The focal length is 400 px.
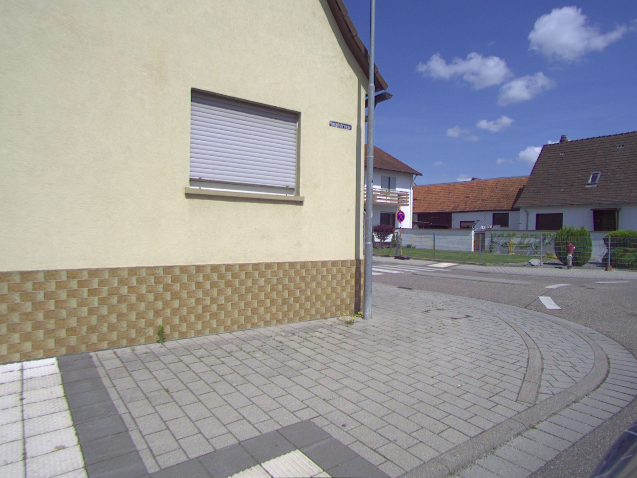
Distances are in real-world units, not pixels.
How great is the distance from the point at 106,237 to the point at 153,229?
0.52 metres

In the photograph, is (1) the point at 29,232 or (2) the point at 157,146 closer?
(1) the point at 29,232

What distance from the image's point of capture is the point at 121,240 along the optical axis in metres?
4.74

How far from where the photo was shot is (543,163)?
97.2 feet

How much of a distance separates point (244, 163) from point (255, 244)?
44.5 inches

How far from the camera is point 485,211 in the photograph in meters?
33.8

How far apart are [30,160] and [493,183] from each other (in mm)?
36403

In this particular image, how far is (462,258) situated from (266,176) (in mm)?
15455

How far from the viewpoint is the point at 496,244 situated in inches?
992

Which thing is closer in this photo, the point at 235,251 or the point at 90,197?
the point at 90,197

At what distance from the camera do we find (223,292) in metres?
5.43

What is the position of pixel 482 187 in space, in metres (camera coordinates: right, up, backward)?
(14.90, 4.56, -35.86)

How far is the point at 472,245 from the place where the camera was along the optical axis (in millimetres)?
26719

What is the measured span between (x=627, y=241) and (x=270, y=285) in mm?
18756

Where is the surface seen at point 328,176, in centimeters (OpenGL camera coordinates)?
(17, 99, -647)

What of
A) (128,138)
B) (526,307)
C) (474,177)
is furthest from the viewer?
(474,177)

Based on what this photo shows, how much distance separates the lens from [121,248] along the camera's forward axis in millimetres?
4745

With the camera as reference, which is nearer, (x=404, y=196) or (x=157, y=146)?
(x=157, y=146)

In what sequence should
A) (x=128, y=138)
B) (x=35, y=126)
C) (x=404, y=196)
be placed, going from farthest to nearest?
(x=404, y=196), (x=128, y=138), (x=35, y=126)

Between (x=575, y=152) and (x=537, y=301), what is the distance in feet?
81.5

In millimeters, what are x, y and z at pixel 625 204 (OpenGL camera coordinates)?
(18276, 1976, -23461)

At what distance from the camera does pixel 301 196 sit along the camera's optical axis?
241 inches

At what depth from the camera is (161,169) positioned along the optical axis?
197 inches
